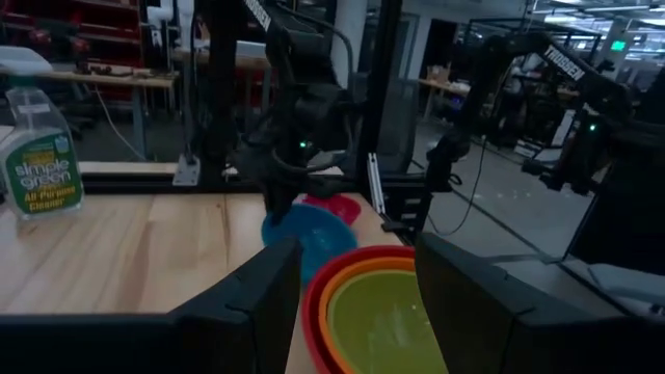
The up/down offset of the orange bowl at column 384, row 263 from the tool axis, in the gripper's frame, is 179 millimetres down.
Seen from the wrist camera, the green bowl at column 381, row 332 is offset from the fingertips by 43 millimetres right.
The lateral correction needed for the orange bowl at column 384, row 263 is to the right.
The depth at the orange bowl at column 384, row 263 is 430 millimetres.
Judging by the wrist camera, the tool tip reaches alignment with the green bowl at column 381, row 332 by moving down.
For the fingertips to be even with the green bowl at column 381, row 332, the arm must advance 207 millimetres.
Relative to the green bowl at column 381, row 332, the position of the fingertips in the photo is higher.
